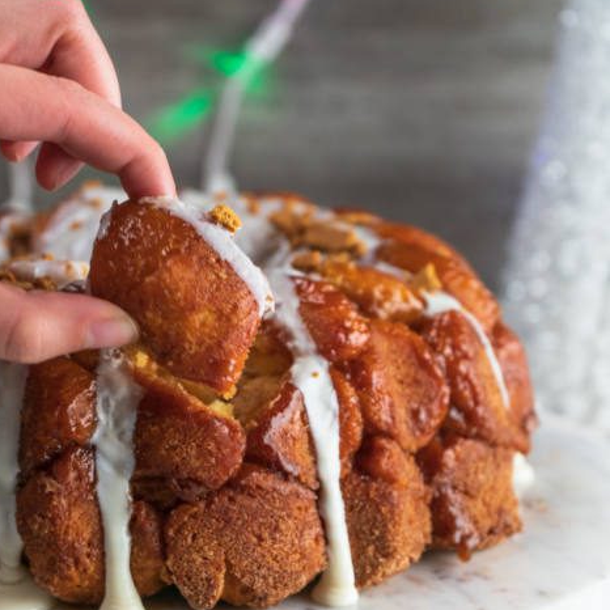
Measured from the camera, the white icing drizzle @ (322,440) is 18 inches away.
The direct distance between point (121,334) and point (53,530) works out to 2 inches.
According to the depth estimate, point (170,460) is 17 inches from the camera.
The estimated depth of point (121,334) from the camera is 16 inches.
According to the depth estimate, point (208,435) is 17 inches from the camera.
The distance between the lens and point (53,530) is 17 inches.
